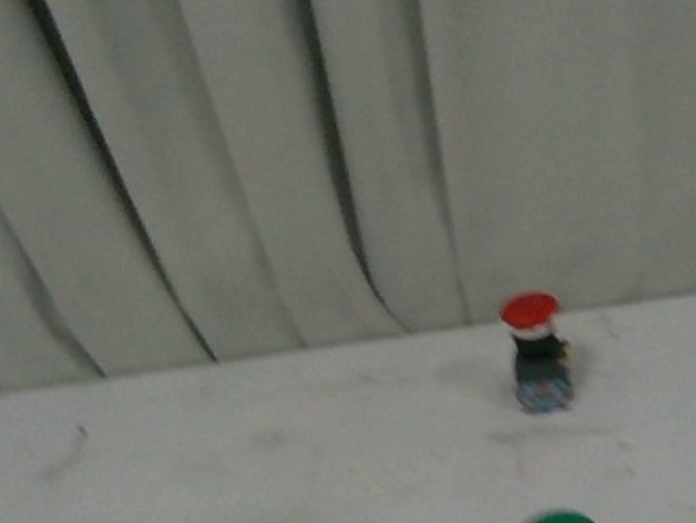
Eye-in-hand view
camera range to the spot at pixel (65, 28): 59.3 centimeters
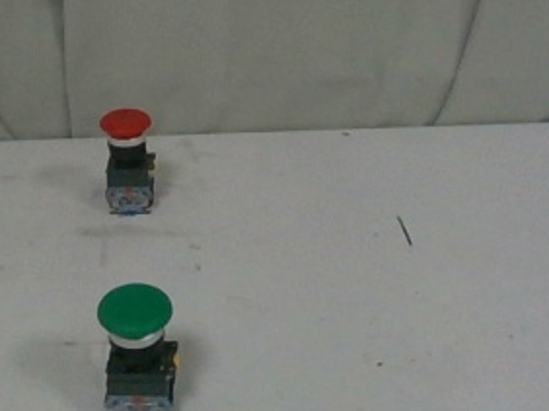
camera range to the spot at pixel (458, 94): 71.1 centimeters
